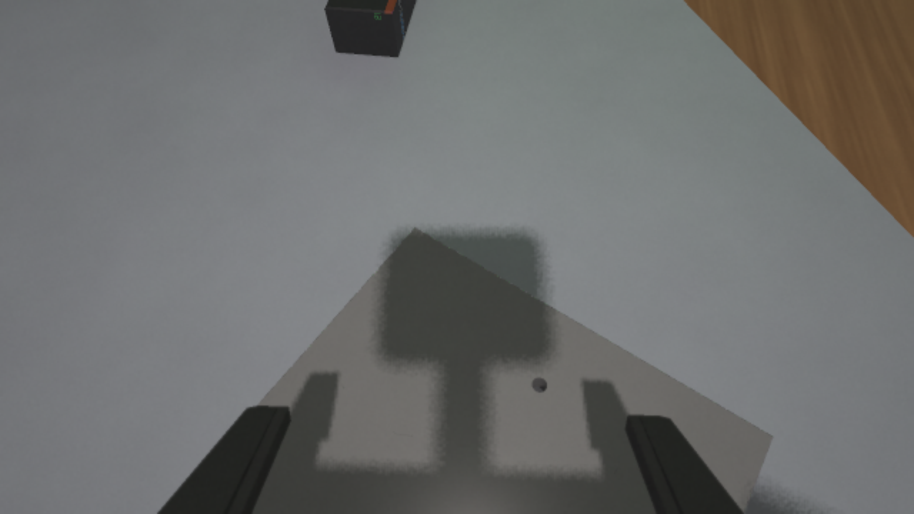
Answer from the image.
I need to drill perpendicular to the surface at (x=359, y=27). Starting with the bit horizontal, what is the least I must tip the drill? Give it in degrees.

0

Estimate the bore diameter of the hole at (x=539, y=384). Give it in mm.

5

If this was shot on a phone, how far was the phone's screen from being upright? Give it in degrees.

59

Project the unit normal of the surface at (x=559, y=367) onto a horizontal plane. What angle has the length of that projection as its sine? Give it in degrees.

0

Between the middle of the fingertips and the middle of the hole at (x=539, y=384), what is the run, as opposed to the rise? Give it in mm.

31

